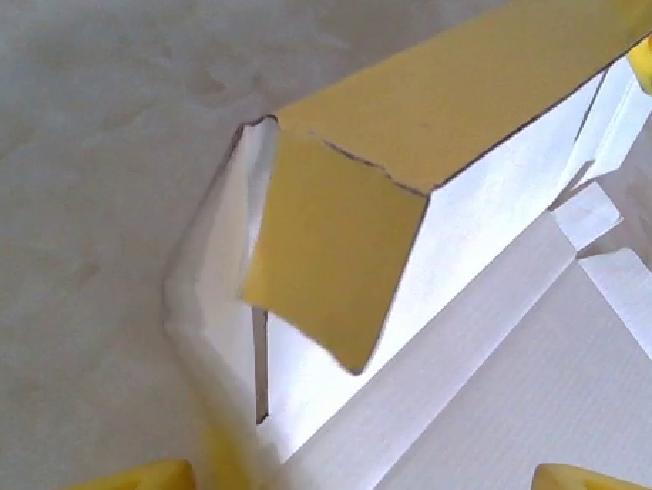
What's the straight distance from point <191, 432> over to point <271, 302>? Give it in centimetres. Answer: 10.0 cm or so.
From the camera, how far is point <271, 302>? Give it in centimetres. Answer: The depth is 9.0 cm.
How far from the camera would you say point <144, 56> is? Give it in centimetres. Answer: It's roughly 21.1 cm from the lens.
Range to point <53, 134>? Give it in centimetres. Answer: Looks like 18.6 cm.
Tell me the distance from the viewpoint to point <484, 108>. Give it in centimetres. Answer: Somewhere near 8.6 cm.
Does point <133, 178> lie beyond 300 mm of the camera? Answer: nope
